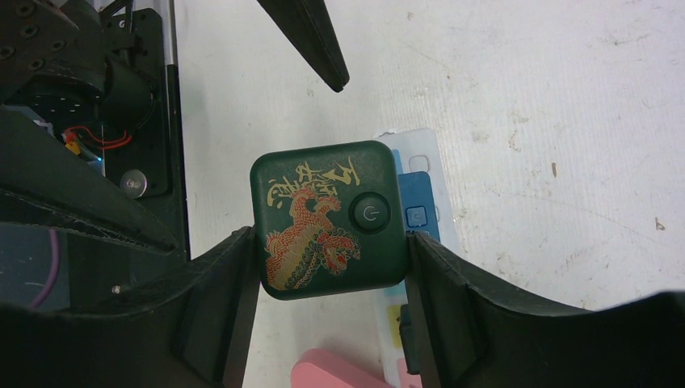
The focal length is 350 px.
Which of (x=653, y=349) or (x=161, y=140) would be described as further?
(x=161, y=140)

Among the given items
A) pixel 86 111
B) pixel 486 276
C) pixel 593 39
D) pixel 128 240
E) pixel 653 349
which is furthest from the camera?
pixel 593 39

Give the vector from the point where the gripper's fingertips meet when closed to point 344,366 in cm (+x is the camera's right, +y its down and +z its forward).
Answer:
(0.7, 11.9, 12.8)

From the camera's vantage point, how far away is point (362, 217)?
129 millimetres

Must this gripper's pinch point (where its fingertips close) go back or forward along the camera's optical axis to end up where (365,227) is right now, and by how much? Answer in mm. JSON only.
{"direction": "back", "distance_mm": 21}

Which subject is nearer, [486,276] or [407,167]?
[486,276]

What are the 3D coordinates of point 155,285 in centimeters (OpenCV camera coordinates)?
(-4.5, 2.3, 8.6)

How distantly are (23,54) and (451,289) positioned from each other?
29.5 centimetres

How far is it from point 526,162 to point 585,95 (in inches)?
3.06

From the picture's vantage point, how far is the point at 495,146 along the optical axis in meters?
0.313

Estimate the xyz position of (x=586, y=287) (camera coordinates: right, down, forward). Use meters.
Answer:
(0.208, 0.079, 0.292)

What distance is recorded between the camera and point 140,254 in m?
0.351

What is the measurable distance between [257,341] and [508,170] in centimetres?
27.8

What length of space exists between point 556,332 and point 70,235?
446 millimetres

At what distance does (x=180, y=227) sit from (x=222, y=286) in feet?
0.922

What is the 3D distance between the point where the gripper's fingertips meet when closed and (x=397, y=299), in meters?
0.159

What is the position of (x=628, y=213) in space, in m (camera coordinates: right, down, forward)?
(0.244, 0.017, 0.292)

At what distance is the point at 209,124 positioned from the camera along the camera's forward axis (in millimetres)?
357

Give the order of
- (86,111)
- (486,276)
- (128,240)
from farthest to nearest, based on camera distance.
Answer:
(86,111), (128,240), (486,276)

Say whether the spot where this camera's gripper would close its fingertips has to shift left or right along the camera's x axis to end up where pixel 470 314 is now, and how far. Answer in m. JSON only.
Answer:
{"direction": "right", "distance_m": 0.032}

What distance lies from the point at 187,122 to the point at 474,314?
1.167ft

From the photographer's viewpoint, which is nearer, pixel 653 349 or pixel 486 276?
pixel 653 349

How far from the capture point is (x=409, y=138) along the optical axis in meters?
0.295

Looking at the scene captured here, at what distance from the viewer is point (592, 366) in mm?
45

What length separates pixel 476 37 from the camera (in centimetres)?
32.4

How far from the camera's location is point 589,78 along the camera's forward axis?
306 mm

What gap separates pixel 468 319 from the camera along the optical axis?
0.253ft
